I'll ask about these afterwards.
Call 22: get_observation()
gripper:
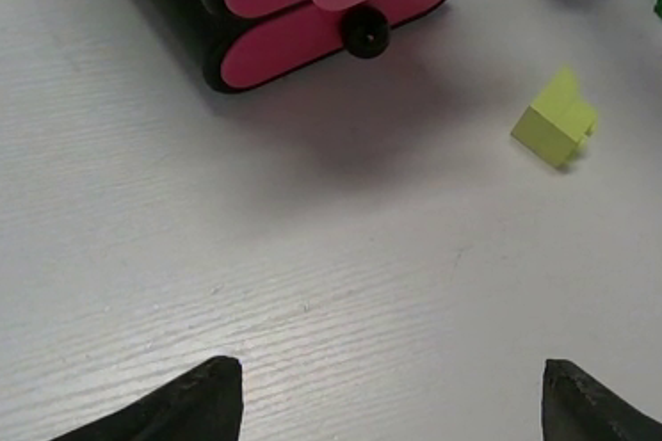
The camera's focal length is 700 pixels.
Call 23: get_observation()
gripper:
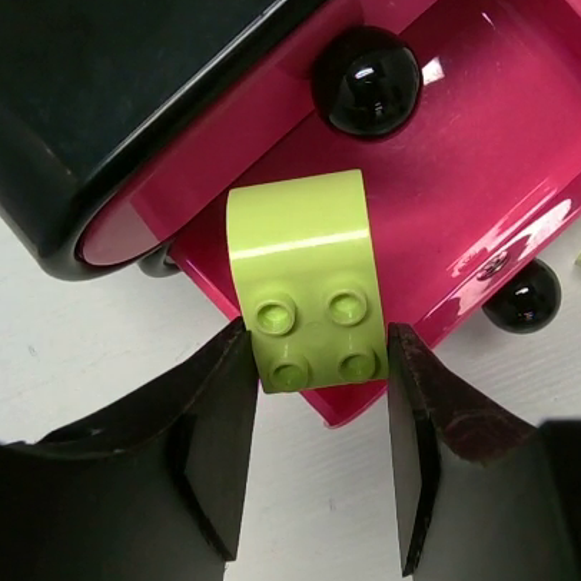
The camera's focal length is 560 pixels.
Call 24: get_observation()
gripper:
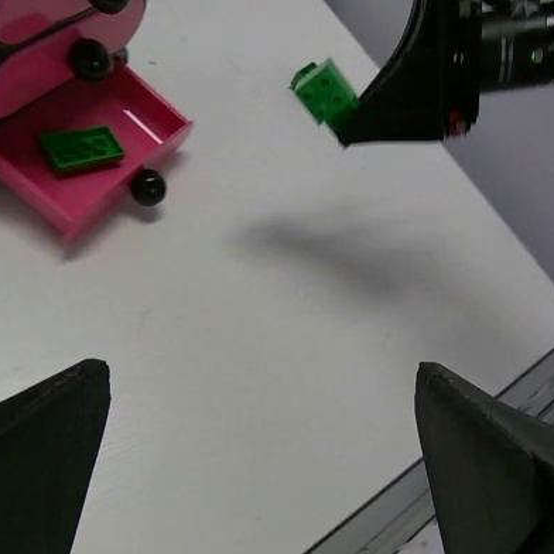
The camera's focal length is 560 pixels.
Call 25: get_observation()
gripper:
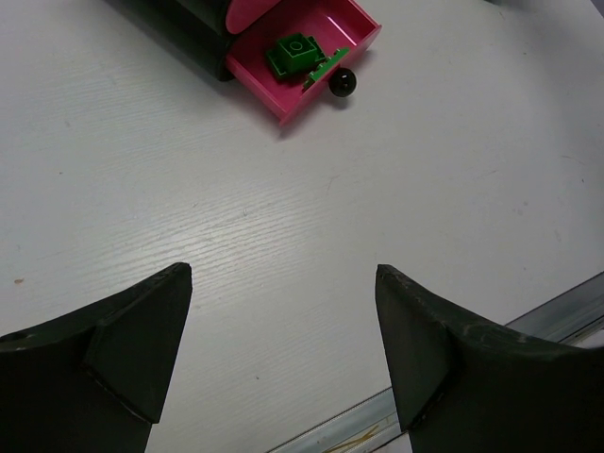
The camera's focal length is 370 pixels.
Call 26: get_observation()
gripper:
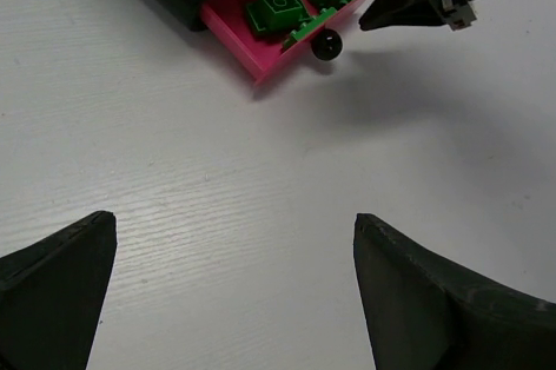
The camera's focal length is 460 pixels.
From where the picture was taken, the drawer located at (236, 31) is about 17.7 inches away.
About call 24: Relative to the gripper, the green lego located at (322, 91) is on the right.
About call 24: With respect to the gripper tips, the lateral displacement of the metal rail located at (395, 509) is 3.9 inches to the right.
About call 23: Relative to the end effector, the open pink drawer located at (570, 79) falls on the right.
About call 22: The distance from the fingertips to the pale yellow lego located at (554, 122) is 12.8 inches.
